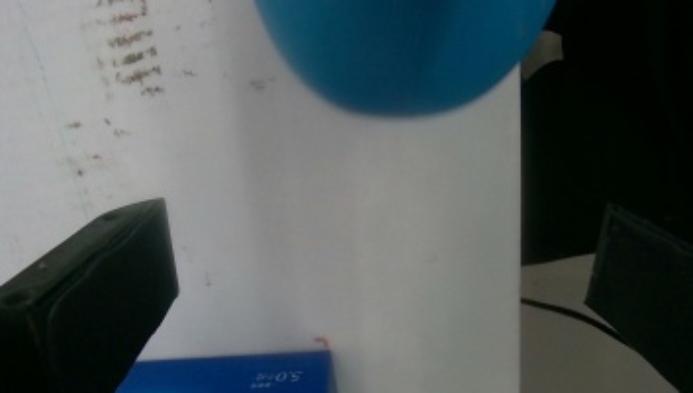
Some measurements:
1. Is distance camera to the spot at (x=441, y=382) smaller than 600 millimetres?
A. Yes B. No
A.
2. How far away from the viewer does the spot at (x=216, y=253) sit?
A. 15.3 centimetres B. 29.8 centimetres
B.
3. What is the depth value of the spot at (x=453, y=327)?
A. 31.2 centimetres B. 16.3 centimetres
A.
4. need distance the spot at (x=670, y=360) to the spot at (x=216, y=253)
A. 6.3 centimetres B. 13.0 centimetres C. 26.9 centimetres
C.
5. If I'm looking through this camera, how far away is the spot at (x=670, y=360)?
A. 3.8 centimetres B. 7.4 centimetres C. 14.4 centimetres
B.
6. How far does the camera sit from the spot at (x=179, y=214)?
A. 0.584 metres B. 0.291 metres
B.
